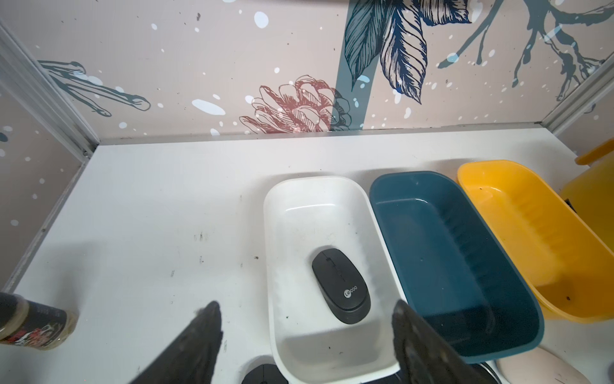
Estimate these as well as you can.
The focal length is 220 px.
Is the gripper going to be short of the teal box at column 448, row 253 even after moving 28 centimetres in the direction it points? Write 1 for yes and 0 for no. 0
Is the teal box at column 448, row 253 to the gripper's left or to its right? Reply in plain English. To bring the tool in line with the teal box at column 448, row 253, nudge it right.
The white box at column 319, row 213 sits on which side of the fingers, left or right? Reply in plain English. To grasp the white box at column 319, row 213, the jaws have to slide right.
how much further does the gripper need to advance to be level with the white box at column 319, row 213
Reply in plain English. Measured along the approach axis, the fingertips are short of the white box at column 319, row 213 by 26 centimetres.
